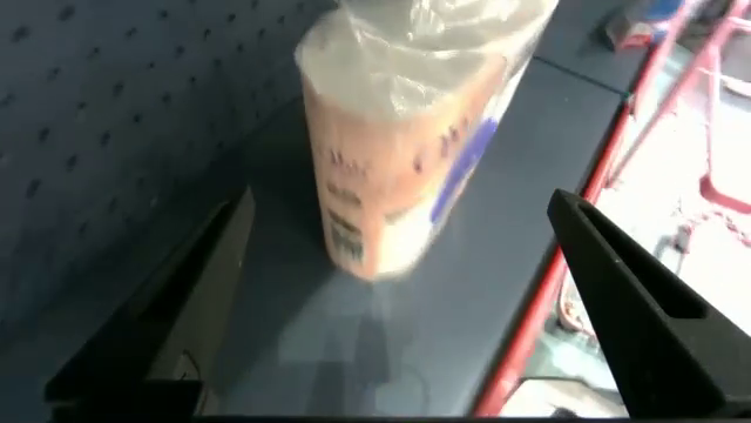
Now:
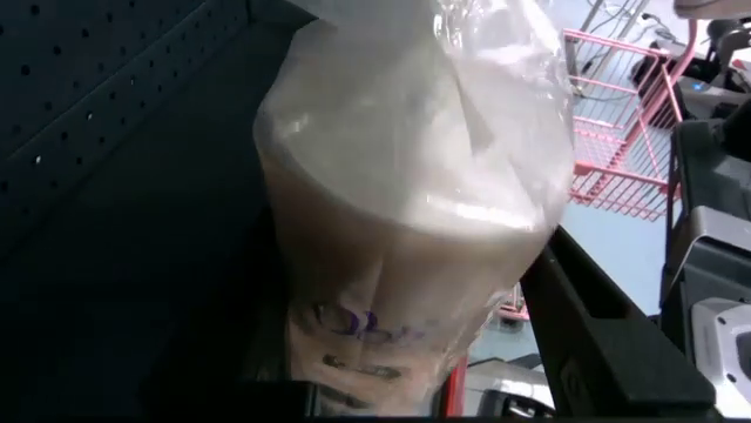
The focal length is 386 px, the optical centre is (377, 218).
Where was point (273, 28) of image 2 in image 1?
hidden
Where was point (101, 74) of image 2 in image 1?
[286, 50]
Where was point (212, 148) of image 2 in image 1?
hidden
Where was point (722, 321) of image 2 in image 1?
out of view
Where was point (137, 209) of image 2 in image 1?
[290, 160]
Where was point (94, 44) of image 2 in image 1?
[286, 27]
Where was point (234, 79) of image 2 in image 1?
hidden
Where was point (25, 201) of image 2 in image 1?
[221, 139]
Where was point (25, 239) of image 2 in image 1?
[216, 165]
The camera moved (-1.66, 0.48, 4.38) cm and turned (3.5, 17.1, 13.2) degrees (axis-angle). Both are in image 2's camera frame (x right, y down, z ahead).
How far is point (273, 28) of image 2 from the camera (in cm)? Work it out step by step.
Match in image 1: hidden, so can't triangulate
Estimated depth ≈ 43.3 cm
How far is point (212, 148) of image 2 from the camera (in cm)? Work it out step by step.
Match in image 1: hidden, so can't triangulate
Estimated depth ≈ 32.2 cm
